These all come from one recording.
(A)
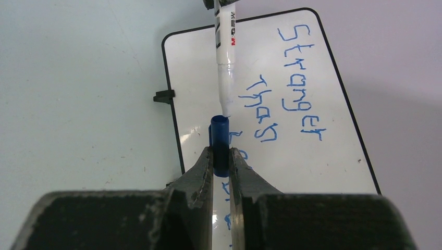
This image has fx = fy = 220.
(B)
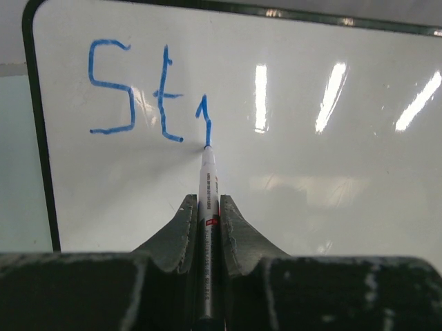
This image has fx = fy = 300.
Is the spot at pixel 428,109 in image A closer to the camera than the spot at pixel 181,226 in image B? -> no
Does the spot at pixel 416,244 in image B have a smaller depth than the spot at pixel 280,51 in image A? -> yes
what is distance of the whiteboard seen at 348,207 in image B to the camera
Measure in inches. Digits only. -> 9
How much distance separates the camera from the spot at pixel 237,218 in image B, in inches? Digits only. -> 4
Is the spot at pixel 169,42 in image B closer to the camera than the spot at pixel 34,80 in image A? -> yes
